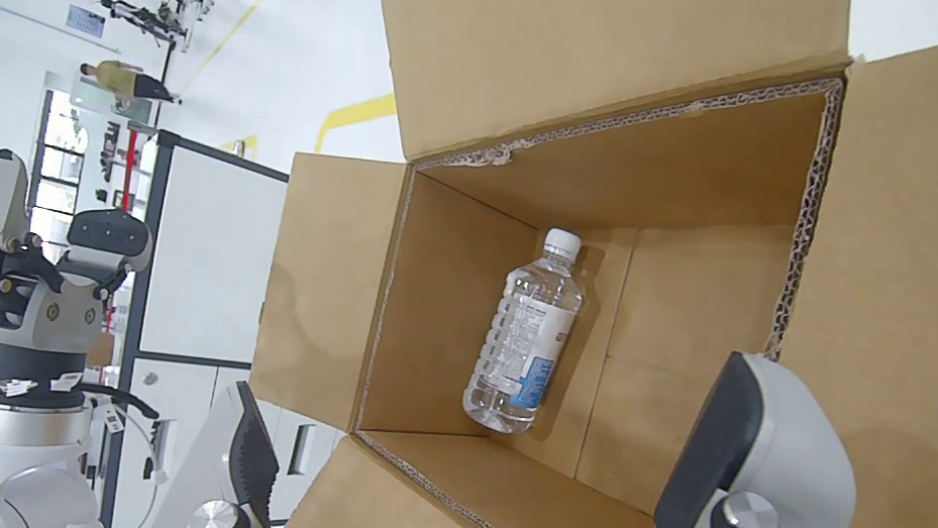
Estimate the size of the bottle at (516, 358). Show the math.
Physical span ≈ 18.4 cm
Edges: (488, 428), (568, 231)
Apparent span = √((568 − 488)² + (428 − 231)²) = 213 px
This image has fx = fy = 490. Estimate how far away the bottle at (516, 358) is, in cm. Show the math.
Depth = focal length × physical span / apparent span = 490 × 18.4 / 213 = 42.3 cm
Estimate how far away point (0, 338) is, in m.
0.291
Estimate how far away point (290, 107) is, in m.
3.026
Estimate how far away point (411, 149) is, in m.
0.382
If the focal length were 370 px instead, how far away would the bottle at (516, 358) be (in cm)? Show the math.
Depth = focal length × physical span / apparent span = 370 × 18.4 / 213 = 32.0 cm
